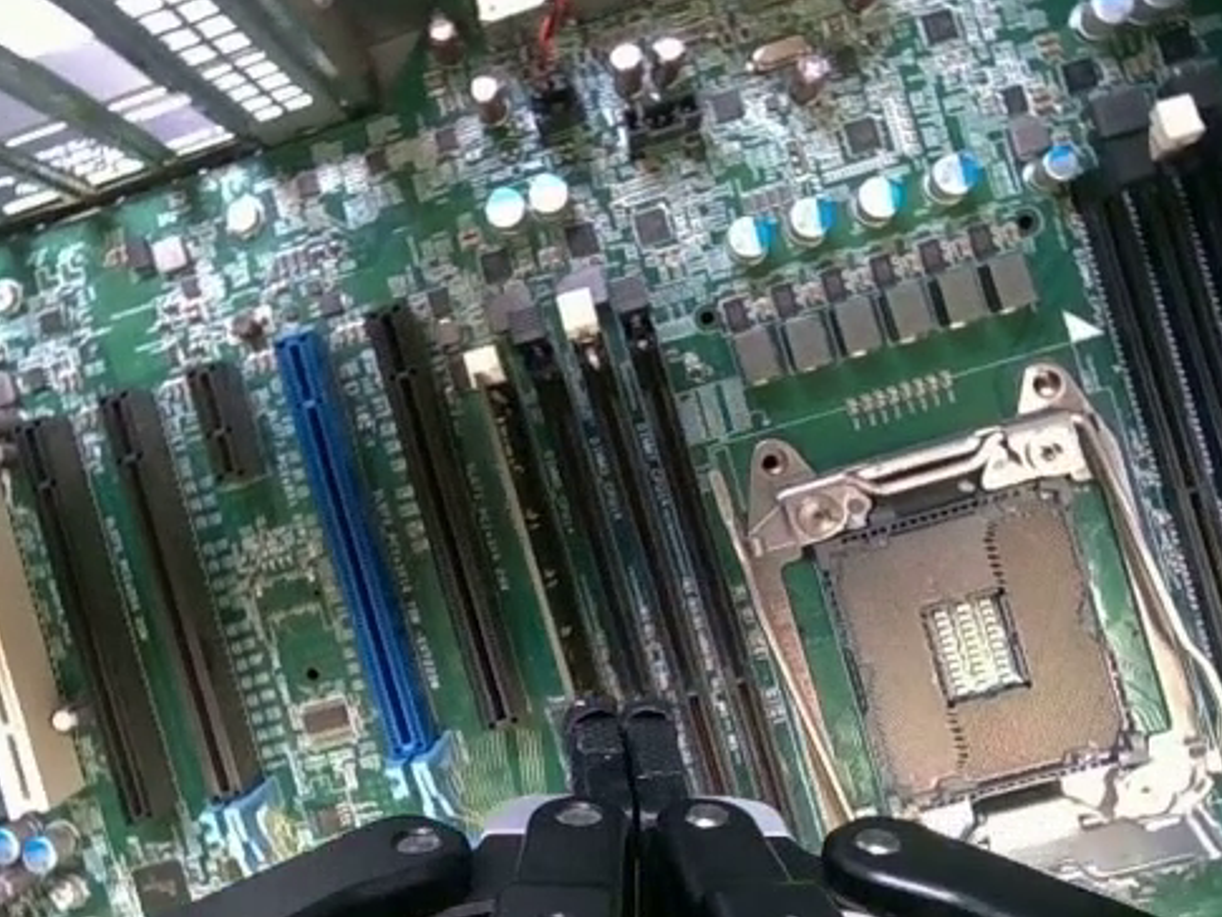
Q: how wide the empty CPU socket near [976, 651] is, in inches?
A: roughly 1.9 in
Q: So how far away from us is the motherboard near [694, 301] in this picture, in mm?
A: Estimated at 206 mm.
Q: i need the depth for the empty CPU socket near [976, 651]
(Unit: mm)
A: Maybe 200 mm.
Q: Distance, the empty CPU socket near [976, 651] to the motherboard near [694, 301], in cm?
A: About 9.2 cm apart.
